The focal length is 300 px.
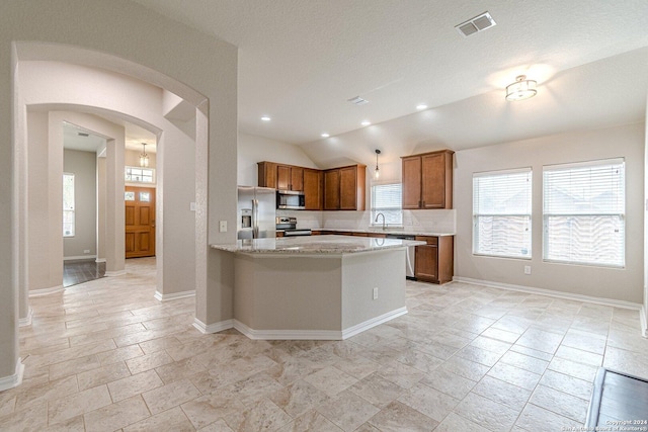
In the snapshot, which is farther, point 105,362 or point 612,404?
point 105,362

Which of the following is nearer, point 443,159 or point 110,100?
point 110,100

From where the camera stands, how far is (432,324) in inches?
135

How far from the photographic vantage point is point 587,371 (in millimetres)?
2387

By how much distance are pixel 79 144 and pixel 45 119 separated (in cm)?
353

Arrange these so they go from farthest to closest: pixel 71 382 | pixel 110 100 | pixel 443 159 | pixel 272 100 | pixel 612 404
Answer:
pixel 443 159 > pixel 272 100 > pixel 110 100 > pixel 71 382 > pixel 612 404

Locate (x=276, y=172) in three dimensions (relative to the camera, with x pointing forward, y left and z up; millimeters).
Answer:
(6785, 1069, 989)

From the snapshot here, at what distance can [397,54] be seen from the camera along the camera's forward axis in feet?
10.6

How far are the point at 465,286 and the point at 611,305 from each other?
187cm

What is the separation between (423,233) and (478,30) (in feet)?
12.1

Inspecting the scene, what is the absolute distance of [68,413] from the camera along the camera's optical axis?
1847 millimetres

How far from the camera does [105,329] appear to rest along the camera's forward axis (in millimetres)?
3217

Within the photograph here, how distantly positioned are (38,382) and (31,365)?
1.23 ft

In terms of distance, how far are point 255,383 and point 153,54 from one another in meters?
2.90

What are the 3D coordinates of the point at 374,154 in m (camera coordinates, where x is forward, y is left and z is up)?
(6.77, -1.14, 1.40)

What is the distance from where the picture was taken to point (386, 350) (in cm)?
275

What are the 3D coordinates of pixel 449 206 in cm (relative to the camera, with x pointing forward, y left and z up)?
(570, -239, 17)

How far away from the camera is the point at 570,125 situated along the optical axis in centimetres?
440

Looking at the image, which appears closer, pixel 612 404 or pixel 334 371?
pixel 612 404

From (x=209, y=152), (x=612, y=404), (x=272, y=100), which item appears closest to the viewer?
(x=612, y=404)

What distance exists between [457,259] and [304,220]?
3735mm

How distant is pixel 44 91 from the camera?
343cm

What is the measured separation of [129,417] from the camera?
5.93 ft
